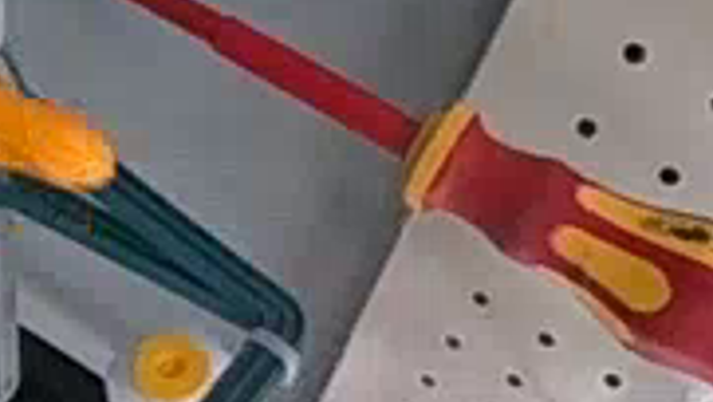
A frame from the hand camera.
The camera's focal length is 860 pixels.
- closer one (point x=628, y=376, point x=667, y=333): Point x=667, y=333
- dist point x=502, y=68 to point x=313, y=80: 9 cm
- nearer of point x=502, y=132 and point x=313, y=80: Point x=313, y=80
